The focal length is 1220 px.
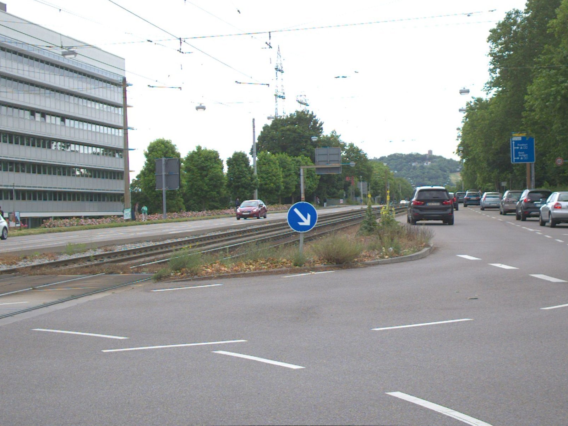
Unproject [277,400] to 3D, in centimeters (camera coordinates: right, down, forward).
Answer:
(-5, 137, 899)

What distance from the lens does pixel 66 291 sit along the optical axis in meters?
19.1

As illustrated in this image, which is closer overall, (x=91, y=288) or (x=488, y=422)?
(x=488, y=422)

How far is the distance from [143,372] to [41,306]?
6.75m

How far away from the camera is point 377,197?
137 feet

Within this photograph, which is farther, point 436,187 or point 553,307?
point 436,187

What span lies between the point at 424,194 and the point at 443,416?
41675mm

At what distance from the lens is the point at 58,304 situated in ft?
55.9

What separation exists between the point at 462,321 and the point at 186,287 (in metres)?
6.77

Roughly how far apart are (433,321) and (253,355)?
3.39m

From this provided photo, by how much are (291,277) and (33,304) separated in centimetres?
538

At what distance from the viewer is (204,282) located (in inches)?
807

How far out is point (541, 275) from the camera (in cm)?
2086

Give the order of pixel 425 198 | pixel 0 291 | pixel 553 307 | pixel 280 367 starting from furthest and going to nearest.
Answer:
pixel 425 198 > pixel 0 291 > pixel 553 307 > pixel 280 367

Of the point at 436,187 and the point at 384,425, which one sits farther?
the point at 436,187

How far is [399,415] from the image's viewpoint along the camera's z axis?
26.9 feet

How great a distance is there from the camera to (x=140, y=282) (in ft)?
68.4

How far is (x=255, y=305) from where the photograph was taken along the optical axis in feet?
53.6

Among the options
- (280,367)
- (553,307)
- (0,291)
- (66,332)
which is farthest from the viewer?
(0,291)

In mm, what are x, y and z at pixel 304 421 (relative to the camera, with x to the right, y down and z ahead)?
(137, 1374, 8068)

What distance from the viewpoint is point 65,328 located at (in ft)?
45.0

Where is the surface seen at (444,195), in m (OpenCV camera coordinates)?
(6.52, -0.71, 49.29)

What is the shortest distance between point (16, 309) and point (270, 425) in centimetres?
916
